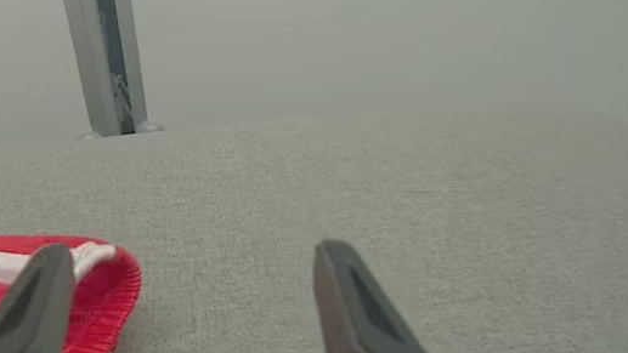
What's the camera's distance to the spot at pixel (152, 351)? Answer: Approx. 22.1 cm.
I'd like the distance from the camera to the spot at pixel (105, 148). Answer: Approx. 39.1 cm.
What's farther from the viewpoint: the spot at pixel (583, 337) or the spot at pixel (32, 297)? Answer: The spot at pixel (583, 337).
